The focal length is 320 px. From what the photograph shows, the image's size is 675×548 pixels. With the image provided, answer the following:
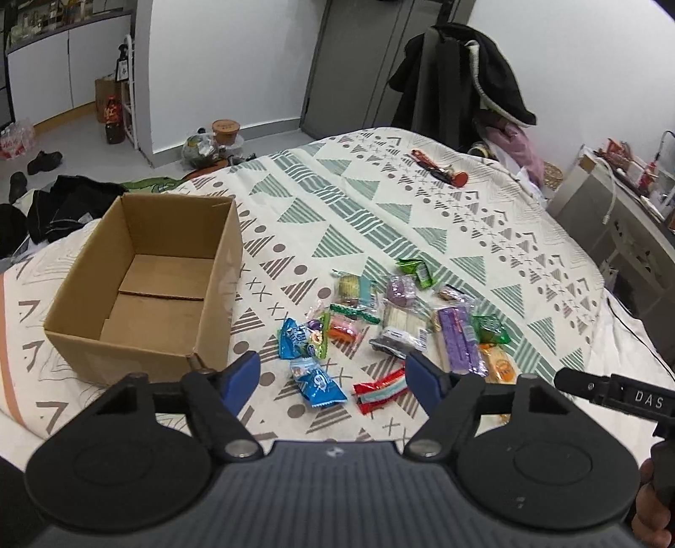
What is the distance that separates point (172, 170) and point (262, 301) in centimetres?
124.3

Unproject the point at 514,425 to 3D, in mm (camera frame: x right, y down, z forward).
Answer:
(44, 35, 61)

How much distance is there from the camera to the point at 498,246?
0.552 meters

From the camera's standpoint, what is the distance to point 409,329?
13.58 inches

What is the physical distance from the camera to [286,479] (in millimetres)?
50

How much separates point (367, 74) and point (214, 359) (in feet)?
5.096

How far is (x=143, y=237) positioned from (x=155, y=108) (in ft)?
3.730

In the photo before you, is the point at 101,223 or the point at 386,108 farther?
the point at 386,108

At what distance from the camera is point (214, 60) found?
3.595ft

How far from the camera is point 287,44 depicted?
1282 mm

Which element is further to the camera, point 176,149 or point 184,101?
point 176,149

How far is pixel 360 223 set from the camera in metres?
0.514

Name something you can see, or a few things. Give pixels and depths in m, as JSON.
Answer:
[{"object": "red packet", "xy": [379, 389], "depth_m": 0.291}, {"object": "floor", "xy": [79, 149], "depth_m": 1.247}, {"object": "bed", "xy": [394, 189], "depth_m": 0.601}, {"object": "blue packet", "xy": [319, 381], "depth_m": 0.278}, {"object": "patterned bedspread", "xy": [337, 202], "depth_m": 0.536}]

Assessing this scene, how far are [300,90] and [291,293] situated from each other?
1.642 m

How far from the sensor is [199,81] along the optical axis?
112.7cm

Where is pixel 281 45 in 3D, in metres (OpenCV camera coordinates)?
(-0.269, -1.210, 1.265)

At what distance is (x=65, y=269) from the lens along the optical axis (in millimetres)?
318

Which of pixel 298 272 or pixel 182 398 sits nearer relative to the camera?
pixel 182 398
